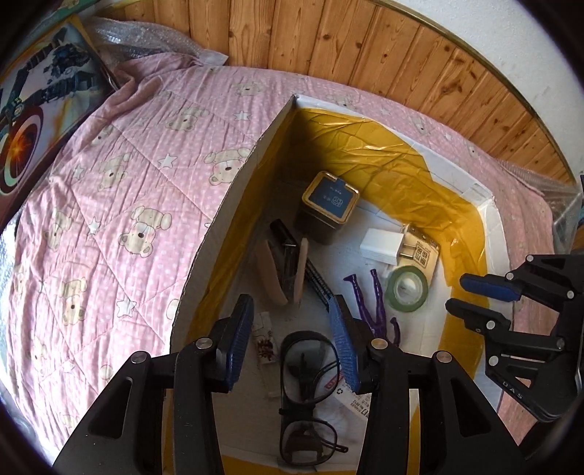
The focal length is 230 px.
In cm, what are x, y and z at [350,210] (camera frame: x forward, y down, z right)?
(20.1, -2.9, 5.6)

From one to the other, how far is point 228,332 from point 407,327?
8.40 inches

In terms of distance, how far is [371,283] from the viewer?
0.750 ft

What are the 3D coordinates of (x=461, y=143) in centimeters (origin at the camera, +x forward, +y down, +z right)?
(38.8, -23.8, 41.6)

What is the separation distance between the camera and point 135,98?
278 millimetres

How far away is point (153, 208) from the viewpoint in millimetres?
226

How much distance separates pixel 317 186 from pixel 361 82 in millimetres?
372

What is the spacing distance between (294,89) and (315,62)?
0.107m

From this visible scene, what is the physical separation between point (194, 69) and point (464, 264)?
22.34 inches

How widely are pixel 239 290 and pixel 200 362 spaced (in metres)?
0.141

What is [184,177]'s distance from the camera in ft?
0.812

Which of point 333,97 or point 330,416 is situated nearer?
point 330,416

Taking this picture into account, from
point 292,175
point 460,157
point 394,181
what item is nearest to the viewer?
point 394,181

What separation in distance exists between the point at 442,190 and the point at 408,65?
1.155 feet

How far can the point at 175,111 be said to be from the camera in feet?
0.940

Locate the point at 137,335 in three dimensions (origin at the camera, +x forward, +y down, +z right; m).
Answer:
(0.172, 0.092, -0.150)

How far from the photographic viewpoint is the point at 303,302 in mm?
212

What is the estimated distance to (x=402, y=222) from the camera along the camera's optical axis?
0.253m

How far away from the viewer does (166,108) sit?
28.8 centimetres

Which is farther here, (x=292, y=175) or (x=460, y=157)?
(x=460, y=157)

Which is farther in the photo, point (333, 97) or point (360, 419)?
point (333, 97)

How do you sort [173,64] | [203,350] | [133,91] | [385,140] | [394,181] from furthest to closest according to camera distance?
[173,64] → [133,91] → [394,181] → [385,140] → [203,350]

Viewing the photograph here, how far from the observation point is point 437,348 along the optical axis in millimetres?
192
